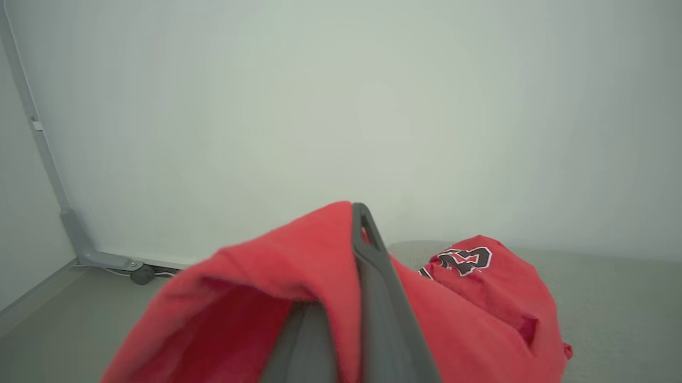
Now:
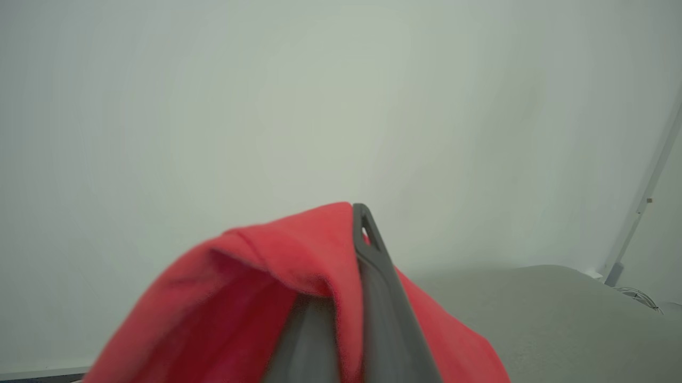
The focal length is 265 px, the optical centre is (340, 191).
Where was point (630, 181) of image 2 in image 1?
out of view
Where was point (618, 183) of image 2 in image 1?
out of view
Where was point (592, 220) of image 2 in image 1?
out of view
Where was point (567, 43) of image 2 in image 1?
out of view
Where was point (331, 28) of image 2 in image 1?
out of view
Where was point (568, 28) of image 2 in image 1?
out of view
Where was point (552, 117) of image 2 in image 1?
out of view
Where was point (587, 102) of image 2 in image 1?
out of view
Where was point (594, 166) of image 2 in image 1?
out of view
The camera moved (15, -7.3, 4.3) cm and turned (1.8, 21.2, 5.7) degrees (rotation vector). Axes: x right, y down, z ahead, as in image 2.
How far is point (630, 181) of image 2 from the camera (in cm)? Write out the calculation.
Match in image 1: out of view, so can't triangulate
Depth: about 73.3 cm
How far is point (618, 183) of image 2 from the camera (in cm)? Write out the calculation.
Match in image 1: out of view, so can't triangulate
Depth: about 71.5 cm
